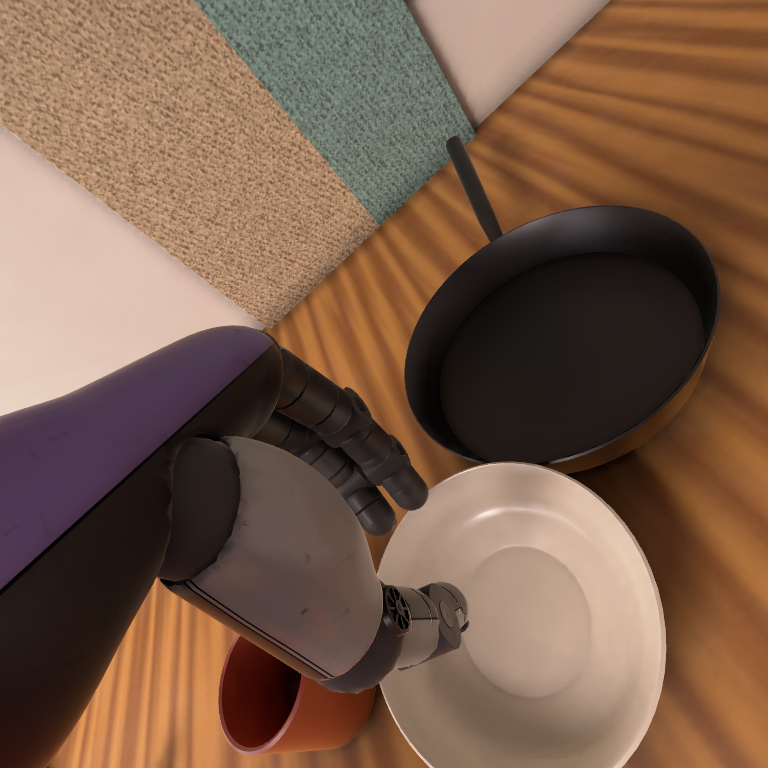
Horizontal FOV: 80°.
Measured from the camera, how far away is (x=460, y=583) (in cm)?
35.2

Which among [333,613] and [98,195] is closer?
[333,613]

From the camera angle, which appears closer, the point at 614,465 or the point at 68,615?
the point at 68,615

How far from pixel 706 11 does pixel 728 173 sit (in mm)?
286

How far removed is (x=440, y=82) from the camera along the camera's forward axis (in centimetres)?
64.5

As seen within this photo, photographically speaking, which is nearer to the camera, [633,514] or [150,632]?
[633,514]

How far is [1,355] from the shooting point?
27.44 inches

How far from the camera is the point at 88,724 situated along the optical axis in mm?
548

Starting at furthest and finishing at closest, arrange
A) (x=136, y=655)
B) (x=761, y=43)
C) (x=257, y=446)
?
(x=136, y=655), (x=761, y=43), (x=257, y=446)

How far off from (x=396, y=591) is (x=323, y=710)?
21.0 centimetres

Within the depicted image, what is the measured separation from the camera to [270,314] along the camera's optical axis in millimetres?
776

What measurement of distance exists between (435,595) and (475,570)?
153 mm

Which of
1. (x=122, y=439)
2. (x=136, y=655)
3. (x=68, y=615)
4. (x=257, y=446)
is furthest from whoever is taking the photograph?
(x=136, y=655)

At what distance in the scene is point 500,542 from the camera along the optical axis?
0.35m

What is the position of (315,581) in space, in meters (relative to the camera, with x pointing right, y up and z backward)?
(-0.020, -0.057, -0.132)

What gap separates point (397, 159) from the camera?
2.262 ft

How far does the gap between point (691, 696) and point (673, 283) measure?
29.3cm

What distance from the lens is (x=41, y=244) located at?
0.63m

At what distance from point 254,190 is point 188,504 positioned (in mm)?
635

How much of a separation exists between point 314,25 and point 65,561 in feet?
2.22

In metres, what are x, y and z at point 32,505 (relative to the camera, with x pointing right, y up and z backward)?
(-0.064, -0.022, -0.083)

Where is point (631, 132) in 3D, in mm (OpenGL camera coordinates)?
(274, 278, -503)

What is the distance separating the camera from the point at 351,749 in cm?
34.7
